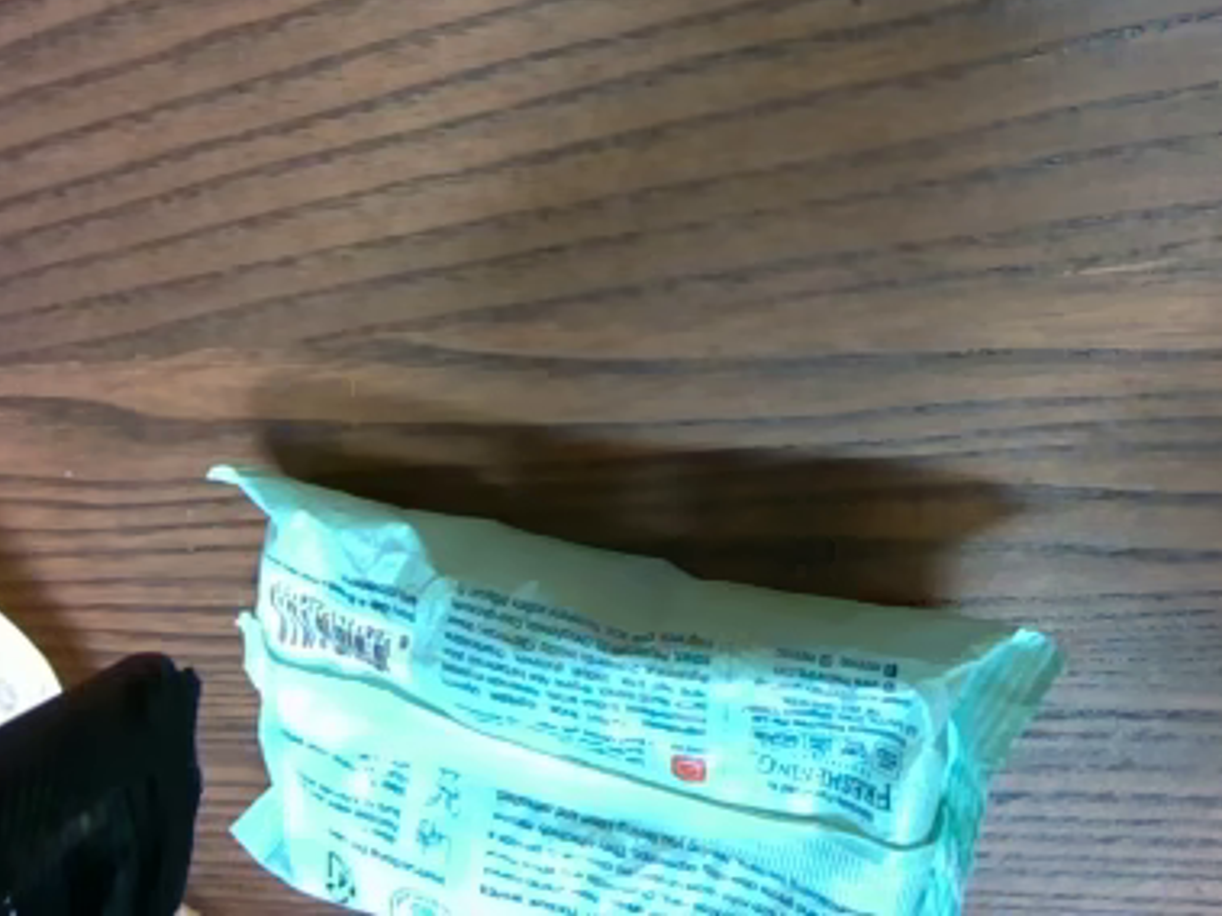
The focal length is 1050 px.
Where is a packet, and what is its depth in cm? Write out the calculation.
Location: (578, 733)
Edge pixels: (251, 678), (977, 828)
Size in pixels = sqrt((977 - 251)^2 + (828 - 678)^2) = 741 px
True size: about 11.5 cm
Depth = focal length * true size / size in pixels = 1050 * 11.5 / 741 = 16.3 cm
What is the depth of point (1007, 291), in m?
0.151
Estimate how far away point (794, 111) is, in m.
0.149
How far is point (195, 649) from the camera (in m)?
0.192
